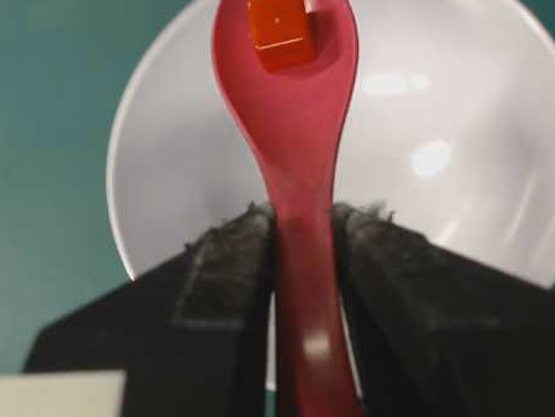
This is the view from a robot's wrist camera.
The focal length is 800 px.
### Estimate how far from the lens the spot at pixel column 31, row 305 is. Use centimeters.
32.4

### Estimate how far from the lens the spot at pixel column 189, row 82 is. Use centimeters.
28.7

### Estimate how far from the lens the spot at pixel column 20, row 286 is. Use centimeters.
32.8

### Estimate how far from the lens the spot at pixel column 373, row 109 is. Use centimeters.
31.0

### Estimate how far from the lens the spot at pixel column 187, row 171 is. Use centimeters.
29.0

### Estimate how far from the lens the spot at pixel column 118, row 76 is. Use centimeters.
35.5

